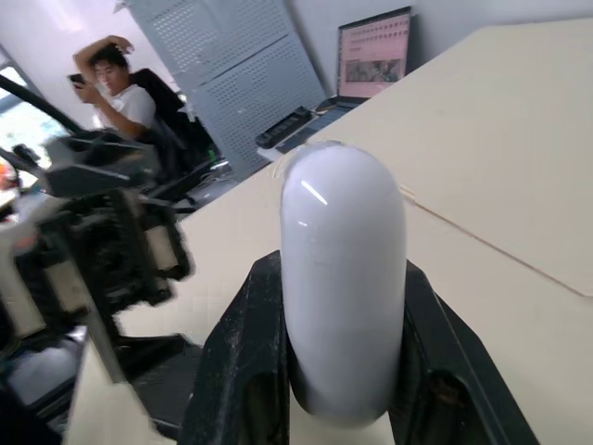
what is distance between pixel [272, 132] and the white earbud case near [344, 277]
=> 112.0 centimeters
Which is the more faraway one, the white earbud case near [344, 277] or pixel [99, 168]?
=> Pixel [99, 168]
Can you tell how far pixel [257, 321] is from the camera?
=> 6.4 centimeters
